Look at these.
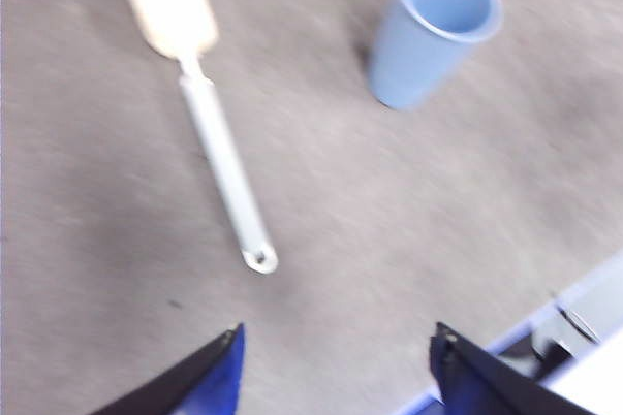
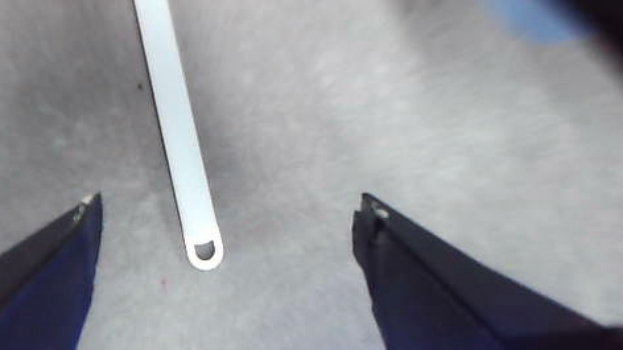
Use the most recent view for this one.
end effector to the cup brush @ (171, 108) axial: 190mm
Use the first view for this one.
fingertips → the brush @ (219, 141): 269mm
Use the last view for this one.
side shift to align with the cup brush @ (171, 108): 33mm to the left
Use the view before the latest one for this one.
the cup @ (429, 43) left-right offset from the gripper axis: 69mm to the right
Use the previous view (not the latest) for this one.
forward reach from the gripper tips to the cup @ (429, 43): 273mm
